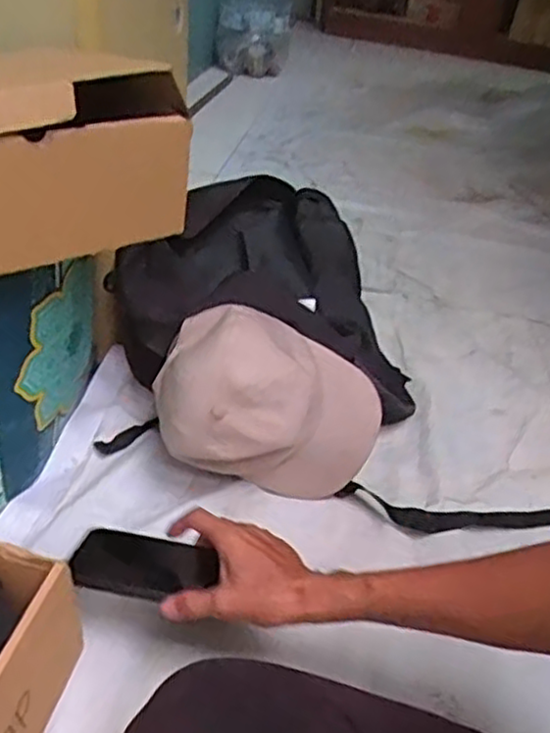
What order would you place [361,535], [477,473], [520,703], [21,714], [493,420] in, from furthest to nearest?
[493,420] > [477,473] > [361,535] > [520,703] > [21,714]

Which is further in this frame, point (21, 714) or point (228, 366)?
point (228, 366)

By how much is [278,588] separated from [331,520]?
244 millimetres

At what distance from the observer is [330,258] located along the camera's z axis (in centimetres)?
94.5

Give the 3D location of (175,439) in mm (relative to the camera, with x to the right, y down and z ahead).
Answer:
(-102, 76, 728)

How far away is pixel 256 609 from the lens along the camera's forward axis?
0.539m

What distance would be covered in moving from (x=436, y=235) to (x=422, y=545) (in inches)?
33.94

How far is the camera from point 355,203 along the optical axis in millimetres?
1566

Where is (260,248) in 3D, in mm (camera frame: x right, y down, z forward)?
(-19, -148, 899)

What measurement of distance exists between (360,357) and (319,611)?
414 millimetres

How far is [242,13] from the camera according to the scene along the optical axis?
222.5cm

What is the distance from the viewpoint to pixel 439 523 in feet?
2.535

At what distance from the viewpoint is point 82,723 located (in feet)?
1.811

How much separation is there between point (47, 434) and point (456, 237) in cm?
102.4

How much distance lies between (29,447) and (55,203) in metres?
0.298

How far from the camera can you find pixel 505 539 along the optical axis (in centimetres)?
77.9

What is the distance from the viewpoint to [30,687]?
0.408 meters

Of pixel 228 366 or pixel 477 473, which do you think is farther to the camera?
pixel 477 473

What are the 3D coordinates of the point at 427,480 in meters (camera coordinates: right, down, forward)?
(0.182, 0.136, 0.839)

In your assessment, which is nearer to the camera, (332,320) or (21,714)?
(21,714)

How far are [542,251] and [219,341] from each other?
1.032 m

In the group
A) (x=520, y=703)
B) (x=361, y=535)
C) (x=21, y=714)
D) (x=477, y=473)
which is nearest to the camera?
(x=21, y=714)

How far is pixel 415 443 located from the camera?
0.906 m
